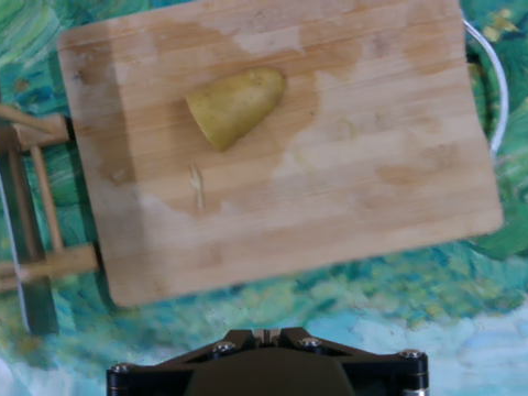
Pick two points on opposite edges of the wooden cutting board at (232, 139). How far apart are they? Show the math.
Actual span ≈ 31.7 cm
Endpoints: (84, 169), (470, 91)
Span in pixels = √((470 - 84)² + (169 - 91)²) = 394 px
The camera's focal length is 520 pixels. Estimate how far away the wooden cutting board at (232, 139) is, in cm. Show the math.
Depth = focal length · actual span / span in pixels = 520 · 31.7 / 394 = 41.8 cm
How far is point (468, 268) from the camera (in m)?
0.430
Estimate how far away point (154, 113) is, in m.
0.423
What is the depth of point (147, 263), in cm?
42.0
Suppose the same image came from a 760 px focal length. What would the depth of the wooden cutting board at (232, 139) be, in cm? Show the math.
Depth = focal length · actual span / span in pixels = 760 · 31.7 / 394 = 61.1 cm
